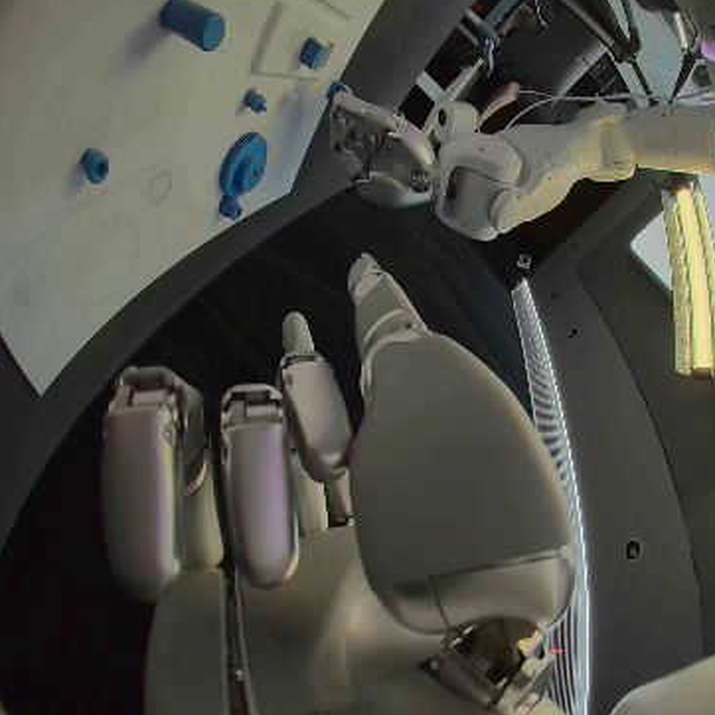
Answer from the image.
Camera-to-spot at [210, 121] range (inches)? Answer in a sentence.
The camera is separated from the spot at [210, 121] by 6.7 inches.
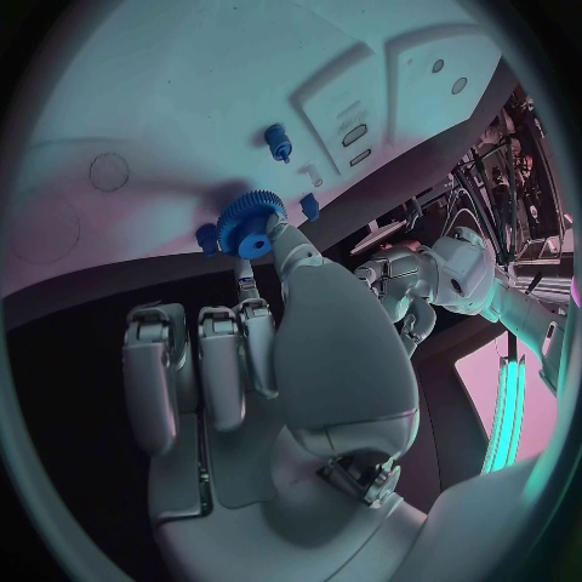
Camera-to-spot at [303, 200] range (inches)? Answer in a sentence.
The camera is separated from the spot at [303, 200] by 7.6 inches.
